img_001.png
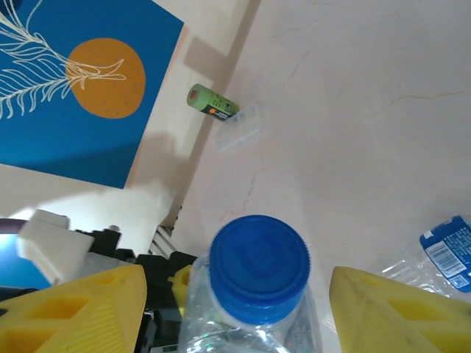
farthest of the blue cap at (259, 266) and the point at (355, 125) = point at (355, 125)
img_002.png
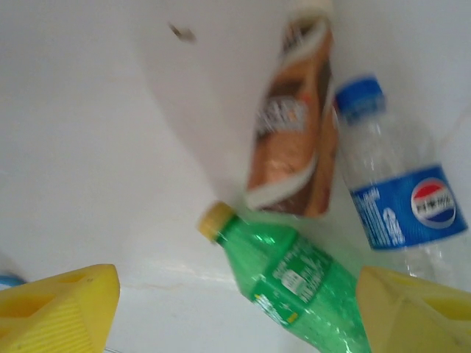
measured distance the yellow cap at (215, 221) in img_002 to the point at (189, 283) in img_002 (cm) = 8.9
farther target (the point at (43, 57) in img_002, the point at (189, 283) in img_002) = point at (43, 57) in img_002
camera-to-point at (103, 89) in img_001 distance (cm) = 59.9
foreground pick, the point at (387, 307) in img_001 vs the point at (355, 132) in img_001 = point at (387, 307) in img_001
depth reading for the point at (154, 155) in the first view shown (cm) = 71.2
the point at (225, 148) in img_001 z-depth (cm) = 63.4
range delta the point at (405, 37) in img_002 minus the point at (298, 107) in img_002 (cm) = 2.9
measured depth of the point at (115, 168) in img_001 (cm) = 66.1
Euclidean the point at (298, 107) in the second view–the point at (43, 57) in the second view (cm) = 28.9
